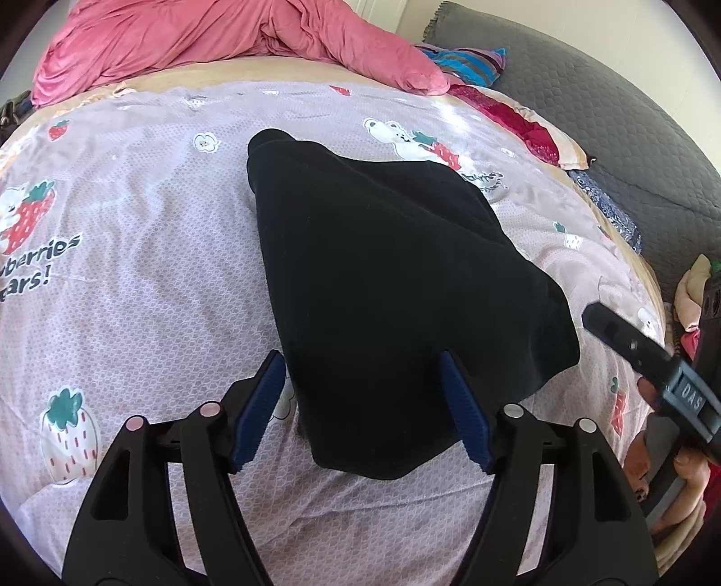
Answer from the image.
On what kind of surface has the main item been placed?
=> A bed with a printed sheet
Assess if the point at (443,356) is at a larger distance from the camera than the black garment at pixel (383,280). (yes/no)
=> no
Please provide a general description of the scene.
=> A black cloth item lies spread on a bed covered with a pale sheet printed with strawberries and white cartoon animals. Pink bedding is heaped at the far side, and a grey quilted headboard and several colourful fabrics are visible behind. Black gripper jaws with blue pads extend from the lower edge, and a hand holding another gripping device appears at the right.
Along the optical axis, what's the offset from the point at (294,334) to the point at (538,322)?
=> 2.7cm
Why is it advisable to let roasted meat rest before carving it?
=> Resting allows the meat to retain more of its juices when it is cut.
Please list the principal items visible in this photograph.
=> Black cloth item, printed bedsheet, pink bedding, grey headboard, pillows, gripper jaws, a hand-held gripper
